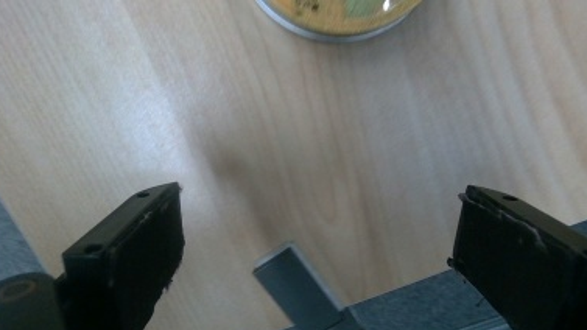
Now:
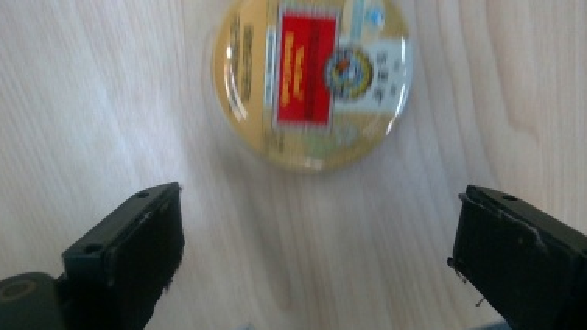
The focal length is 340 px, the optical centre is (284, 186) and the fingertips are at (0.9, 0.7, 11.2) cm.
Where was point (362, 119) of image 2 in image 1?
out of view
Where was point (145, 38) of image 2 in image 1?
out of view
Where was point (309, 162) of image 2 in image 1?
[347, 23]
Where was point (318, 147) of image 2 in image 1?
[357, 7]
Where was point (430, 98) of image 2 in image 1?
out of view
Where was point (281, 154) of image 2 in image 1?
[315, 14]
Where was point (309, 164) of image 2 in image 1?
[347, 26]
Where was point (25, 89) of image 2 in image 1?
out of view
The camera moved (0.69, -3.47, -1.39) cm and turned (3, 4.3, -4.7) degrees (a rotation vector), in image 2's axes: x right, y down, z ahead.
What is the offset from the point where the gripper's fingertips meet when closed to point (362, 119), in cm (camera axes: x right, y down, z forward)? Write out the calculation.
In image 1: out of view, so can't triangulate
Depth ~ 12.0 cm
Right of the camera = (x - centre x) * depth / focal length = (362 - 284) * 12.0 / 340 = 2.8 cm
Down from the camera = (y - centre y) * depth / focal length = (119 - 186) * 12.0 / 340 = -2.4 cm
From the fingertips = (right, down, depth) - fingertips = (2.8, -2.4, 12.0) - (0.9, 0.7, 11.2) = (1.9, -3.1, 0.8) cm
Is that point where the fingertips would close? no
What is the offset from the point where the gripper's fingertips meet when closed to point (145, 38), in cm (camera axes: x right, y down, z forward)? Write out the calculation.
In image 1: out of view, so can't triangulate
Depth ~ 12.9 cm
Right of the camera = (x - centre x) * depth / focal length = (145 - 284) * 12.9 / 340 = -5.3 cm
Down from the camera = (y - centre y) * depth / focal length = (38 - 186) * 12.9 / 340 = -5.6 cm
From the fingertips = (right, down, depth) - fingertips = (-5.3, -5.6, 12.9) - (0.9, 0.7, 11.2) = (-6.2, -6.3, 1.7) cm
Is that point where the fingertips would close? no
